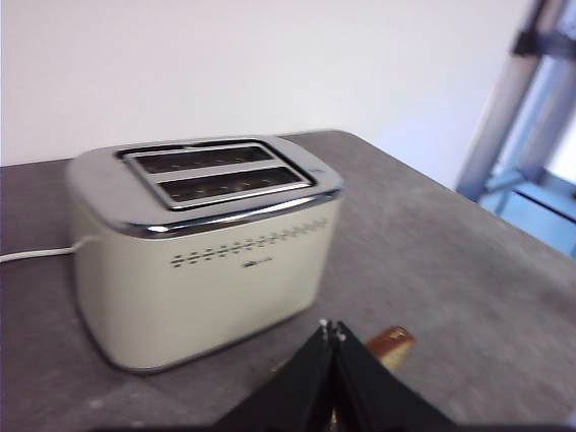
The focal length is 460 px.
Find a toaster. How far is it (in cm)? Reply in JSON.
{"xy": [201, 236], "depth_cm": 38.0}
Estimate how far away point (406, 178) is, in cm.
102.2
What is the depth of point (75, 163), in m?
0.406
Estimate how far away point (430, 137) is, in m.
1.591
